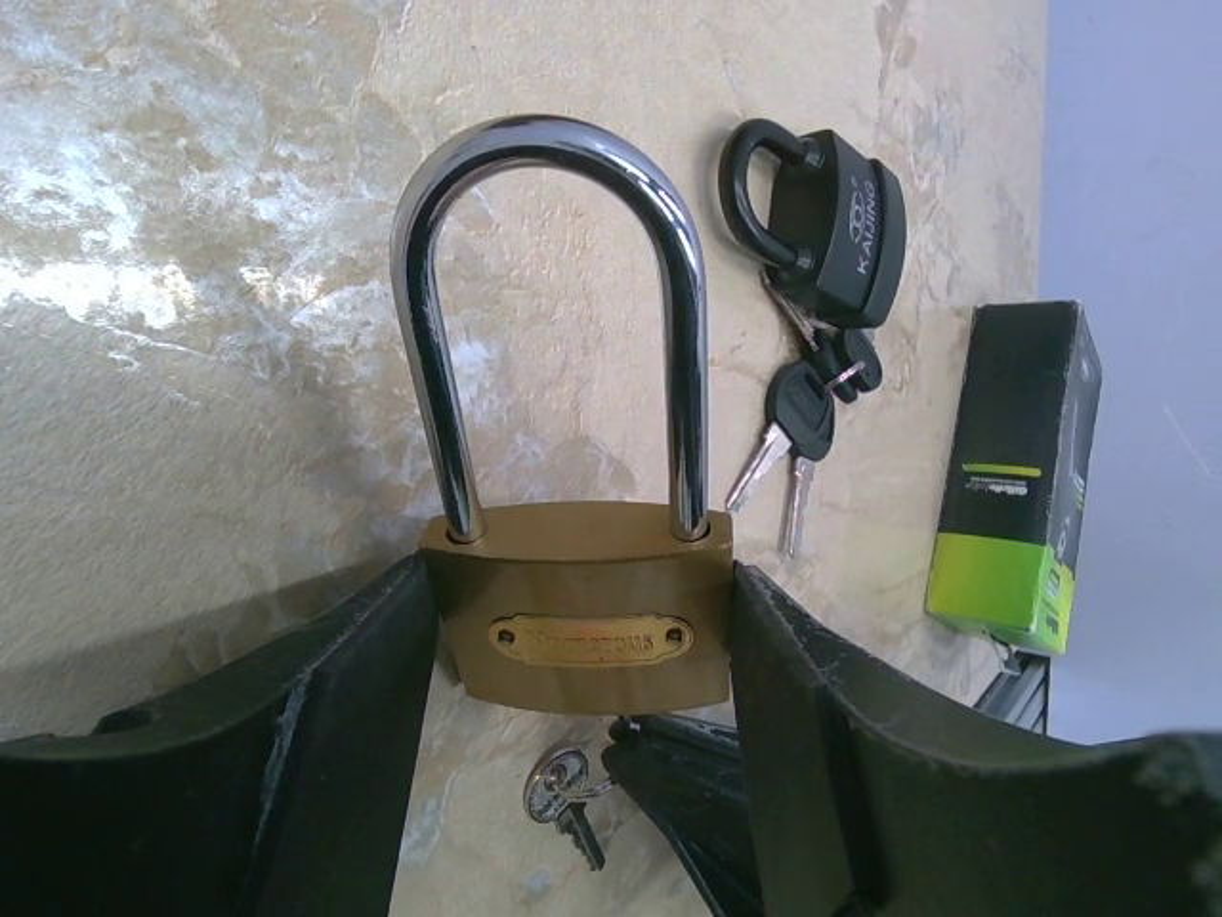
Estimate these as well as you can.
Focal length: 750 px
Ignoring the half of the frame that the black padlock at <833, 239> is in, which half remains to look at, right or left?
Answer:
left
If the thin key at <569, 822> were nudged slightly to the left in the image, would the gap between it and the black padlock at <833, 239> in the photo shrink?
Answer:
no
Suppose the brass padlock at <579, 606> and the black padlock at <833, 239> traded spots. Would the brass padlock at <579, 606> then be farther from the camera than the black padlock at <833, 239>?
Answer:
yes
